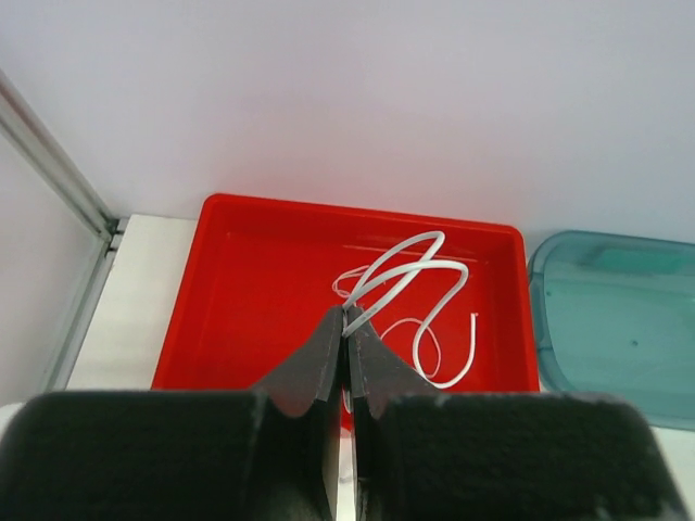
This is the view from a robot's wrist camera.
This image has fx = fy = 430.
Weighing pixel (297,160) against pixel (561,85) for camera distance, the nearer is pixel (561,85).
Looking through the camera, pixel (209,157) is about 20.5 inches away.
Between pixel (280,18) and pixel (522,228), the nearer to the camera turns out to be pixel (280,18).
